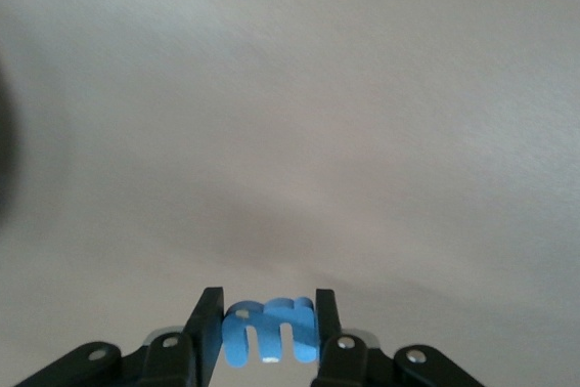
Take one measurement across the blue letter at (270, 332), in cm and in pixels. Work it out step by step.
True span ≈ 2.4 cm
Edges: (268, 301), (272, 362)
Span in pixels = √((272 - 268)² + (362 - 301)²) = 61 px
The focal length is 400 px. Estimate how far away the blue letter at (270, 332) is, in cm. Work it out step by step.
Distance = focal length × true span / span in pixels = 400 × 2.4 / 61 = 15.7 cm
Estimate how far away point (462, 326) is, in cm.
21.7
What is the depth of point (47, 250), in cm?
24.7
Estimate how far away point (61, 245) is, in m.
0.245
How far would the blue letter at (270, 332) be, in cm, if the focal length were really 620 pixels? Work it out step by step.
Distance = focal length × true span / span in pixels = 620 × 2.4 / 61 = 24.4 cm
